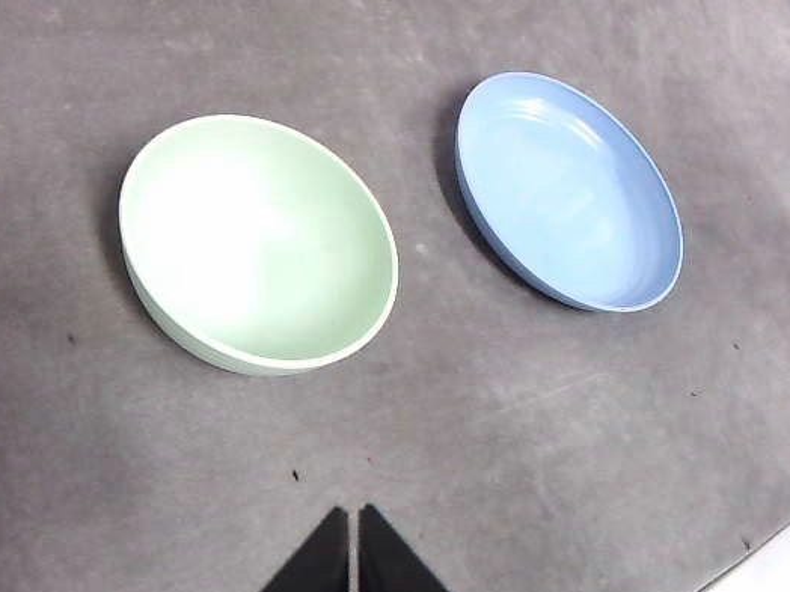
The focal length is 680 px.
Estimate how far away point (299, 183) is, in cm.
37.0
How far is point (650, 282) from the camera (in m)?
0.501
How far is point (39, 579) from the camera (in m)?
0.276
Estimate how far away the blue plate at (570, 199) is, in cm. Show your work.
True size ≈ 19.8 cm
Edge pixels: (468, 97), (665, 294)
Size in pixels = √((665 − 468)² + (294 − 97)²) = 279 px
Depth = focal length × true size ÷ size in pixels = 680 × 19.8 ÷ 279 = 48.3 cm
